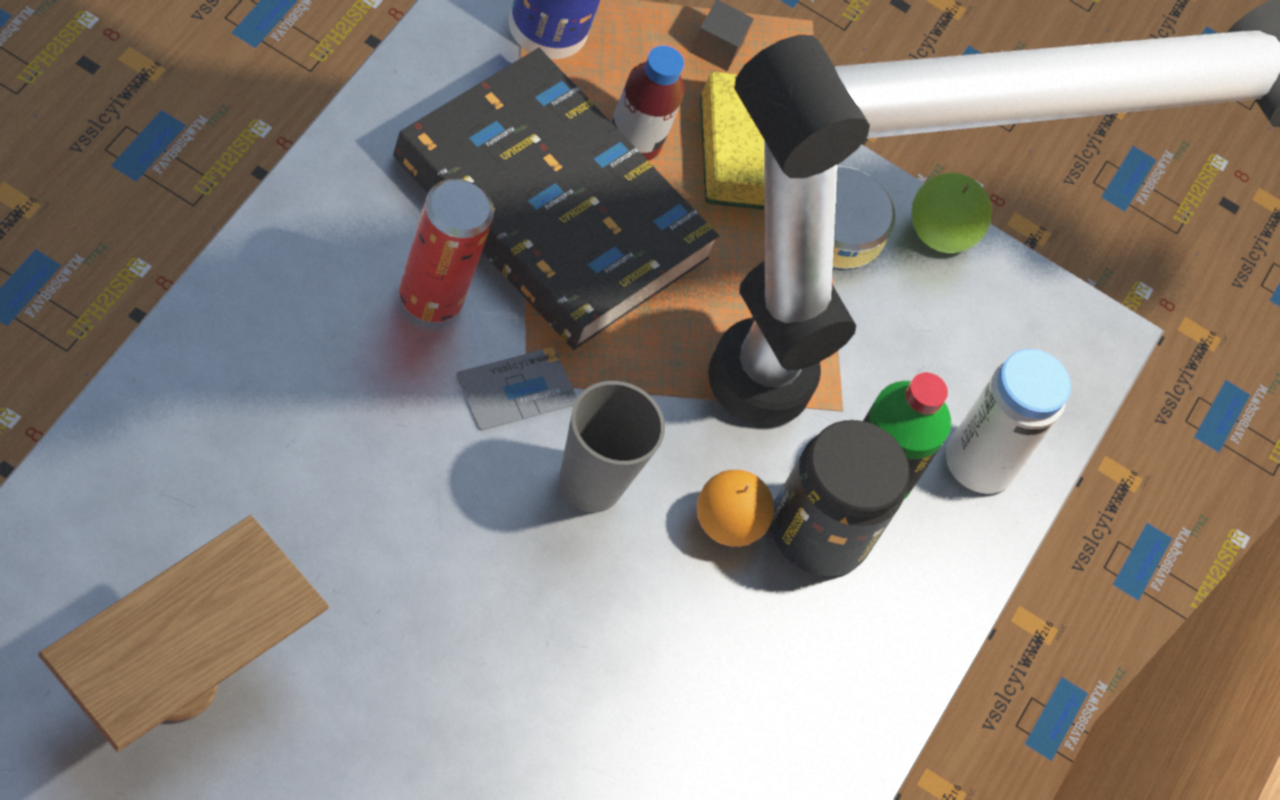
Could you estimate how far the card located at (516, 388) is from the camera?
2.31 m
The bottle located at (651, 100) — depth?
2.38 m
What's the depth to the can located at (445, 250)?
2.23 m
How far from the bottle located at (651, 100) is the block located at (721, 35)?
0.14 m
